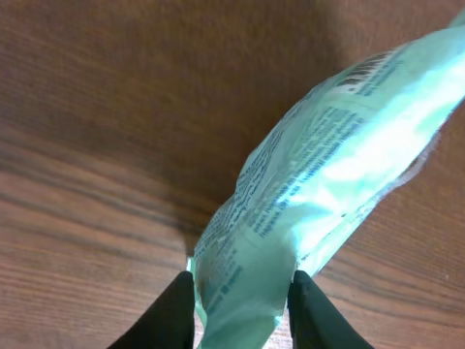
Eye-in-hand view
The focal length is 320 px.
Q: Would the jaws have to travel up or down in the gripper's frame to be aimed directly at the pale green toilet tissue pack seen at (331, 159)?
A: up
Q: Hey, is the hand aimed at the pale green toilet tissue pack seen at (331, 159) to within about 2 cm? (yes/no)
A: no
